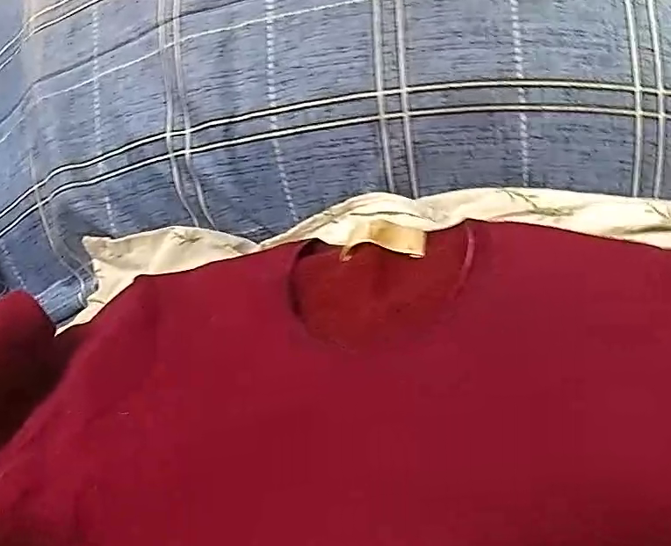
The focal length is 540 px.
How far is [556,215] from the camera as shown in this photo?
295 mm

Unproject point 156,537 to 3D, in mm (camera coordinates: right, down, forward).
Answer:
(-68, 88, 170)

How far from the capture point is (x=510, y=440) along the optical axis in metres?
0.165

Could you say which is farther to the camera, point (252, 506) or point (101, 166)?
point (101, 166)

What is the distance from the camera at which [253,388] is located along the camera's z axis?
22.5 centimetres

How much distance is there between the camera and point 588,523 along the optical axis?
0.422ft

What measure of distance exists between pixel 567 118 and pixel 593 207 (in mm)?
60

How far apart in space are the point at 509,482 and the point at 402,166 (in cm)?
23.3

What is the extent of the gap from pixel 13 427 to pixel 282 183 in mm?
226

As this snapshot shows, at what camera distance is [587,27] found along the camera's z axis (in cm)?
28.7

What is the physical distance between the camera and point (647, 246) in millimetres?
243

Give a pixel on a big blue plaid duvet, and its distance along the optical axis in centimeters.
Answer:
(463, 55), 31.4 centimeters

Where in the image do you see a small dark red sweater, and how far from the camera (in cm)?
[445,425], 18.0 cm

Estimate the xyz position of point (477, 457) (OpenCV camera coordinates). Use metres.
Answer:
(0.045, 0.059, 0.163)

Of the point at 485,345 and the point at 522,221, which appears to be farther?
the point at 522,221

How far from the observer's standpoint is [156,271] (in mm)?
385

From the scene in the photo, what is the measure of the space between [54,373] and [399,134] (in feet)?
0.820

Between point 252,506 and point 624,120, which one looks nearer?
point 252,506

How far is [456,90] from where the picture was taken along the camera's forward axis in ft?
1.050
